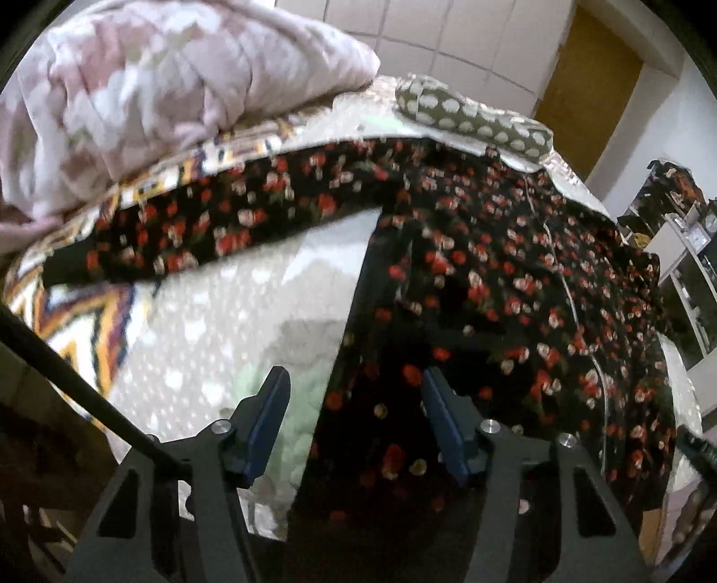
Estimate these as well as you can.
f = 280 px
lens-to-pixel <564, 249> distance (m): 0.303
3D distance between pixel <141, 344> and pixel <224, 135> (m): 0.384
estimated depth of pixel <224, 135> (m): 0.359
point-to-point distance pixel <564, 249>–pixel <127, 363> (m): 0.485
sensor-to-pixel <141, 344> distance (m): 0.136
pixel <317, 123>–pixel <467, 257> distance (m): 0.362
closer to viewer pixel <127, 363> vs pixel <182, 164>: pixel <127, 363>
